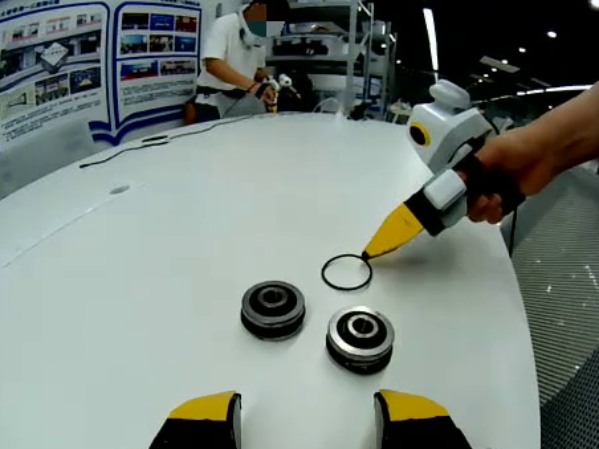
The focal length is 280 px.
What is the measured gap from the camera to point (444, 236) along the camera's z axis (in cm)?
31.0

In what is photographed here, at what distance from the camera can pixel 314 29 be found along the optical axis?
2961 millimetres

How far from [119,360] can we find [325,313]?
150mm

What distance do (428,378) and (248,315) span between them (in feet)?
0.400

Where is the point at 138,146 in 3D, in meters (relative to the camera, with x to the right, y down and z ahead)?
(-0.522, -0.273, 0.789)

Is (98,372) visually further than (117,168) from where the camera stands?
No

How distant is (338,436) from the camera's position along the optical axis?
11.2 cm

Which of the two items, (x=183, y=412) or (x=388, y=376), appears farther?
(x=388, y=376)

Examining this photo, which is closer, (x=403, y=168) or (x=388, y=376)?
(x=388, y=376)

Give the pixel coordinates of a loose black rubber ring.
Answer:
[349,274]

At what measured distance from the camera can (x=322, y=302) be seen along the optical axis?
20.4 cm

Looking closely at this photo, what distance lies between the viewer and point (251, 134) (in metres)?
0.884

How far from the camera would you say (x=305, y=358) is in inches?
6.22

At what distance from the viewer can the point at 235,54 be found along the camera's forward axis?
4.576ft

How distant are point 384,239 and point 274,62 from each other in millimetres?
2755

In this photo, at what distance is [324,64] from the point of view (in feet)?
7.747

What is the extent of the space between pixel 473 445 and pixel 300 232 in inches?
9.91

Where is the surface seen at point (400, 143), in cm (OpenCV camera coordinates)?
(34.2, -28.6, 89.4)
